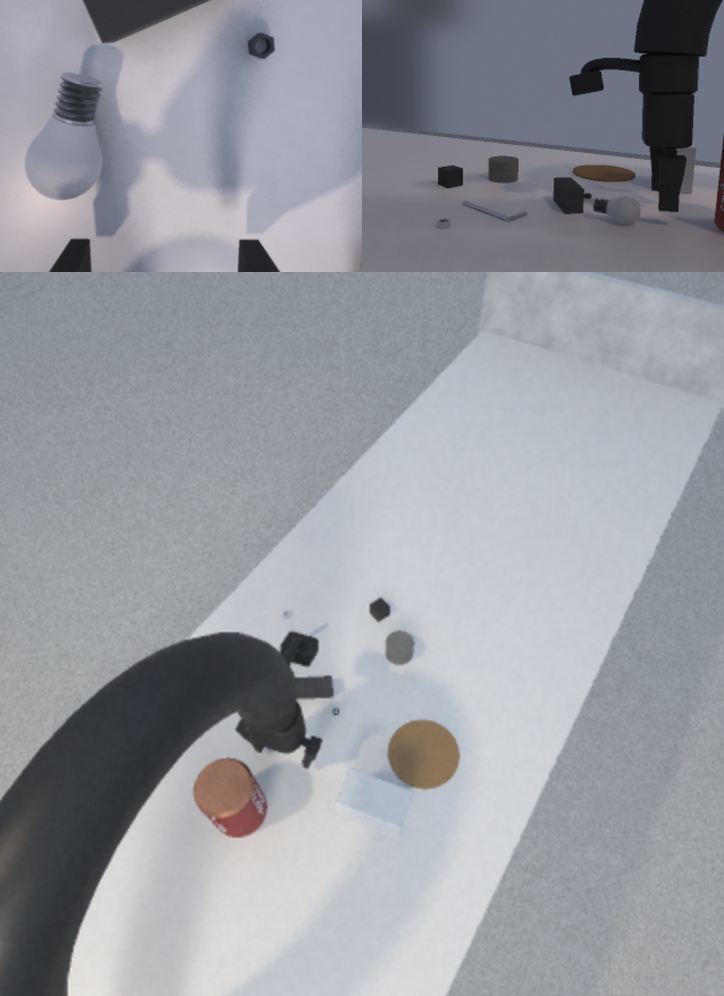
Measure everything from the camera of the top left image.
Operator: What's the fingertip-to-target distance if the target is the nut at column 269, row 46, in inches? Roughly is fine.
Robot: 4
